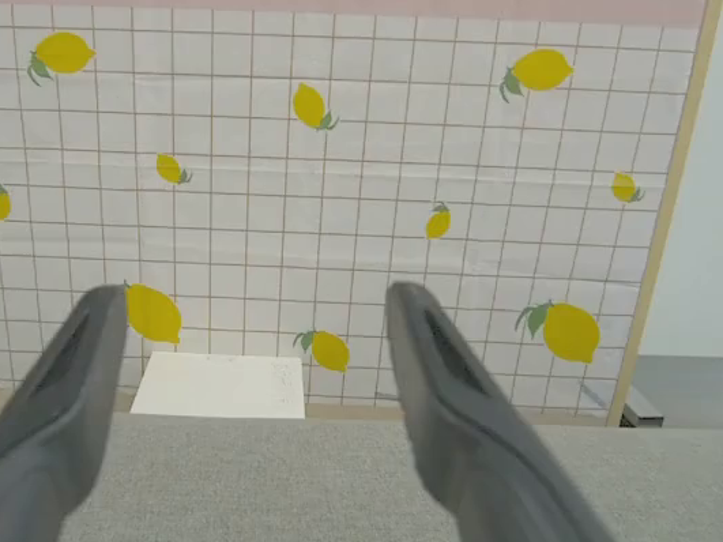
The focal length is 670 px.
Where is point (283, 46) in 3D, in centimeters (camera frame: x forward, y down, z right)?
(81.9, -27.7, -9.7)

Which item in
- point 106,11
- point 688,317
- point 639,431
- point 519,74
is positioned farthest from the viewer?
point 688,317

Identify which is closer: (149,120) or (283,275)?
(149,120)

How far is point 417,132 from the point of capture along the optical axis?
2.889ft

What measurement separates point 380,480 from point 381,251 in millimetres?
556

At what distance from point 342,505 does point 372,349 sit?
2.016ft

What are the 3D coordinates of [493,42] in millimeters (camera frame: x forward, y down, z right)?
(855, -278, 154)

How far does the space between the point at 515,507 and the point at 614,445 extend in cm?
40.7

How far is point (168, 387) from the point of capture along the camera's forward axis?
878mm

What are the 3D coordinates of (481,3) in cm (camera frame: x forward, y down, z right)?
(83.7, -32.1, 13.7)

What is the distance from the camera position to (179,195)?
86.6 centimetres

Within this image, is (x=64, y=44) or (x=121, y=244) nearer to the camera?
(x=64, y=44)

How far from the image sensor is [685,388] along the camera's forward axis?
1.27 meters

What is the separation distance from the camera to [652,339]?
4.084 ft

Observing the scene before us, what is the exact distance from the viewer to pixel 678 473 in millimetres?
441

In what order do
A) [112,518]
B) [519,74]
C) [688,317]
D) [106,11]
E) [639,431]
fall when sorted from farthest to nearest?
[688,317] → [519,74] → [106,11] → [639,431] → [112,518]

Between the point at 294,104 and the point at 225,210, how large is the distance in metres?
0.17

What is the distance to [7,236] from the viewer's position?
0.85m

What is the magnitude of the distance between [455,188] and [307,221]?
0.644 ft

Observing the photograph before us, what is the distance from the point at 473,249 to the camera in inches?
37.26

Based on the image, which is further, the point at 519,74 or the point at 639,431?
the point at 519,74

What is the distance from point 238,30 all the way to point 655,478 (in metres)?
0.64

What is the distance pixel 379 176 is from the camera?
894 mm
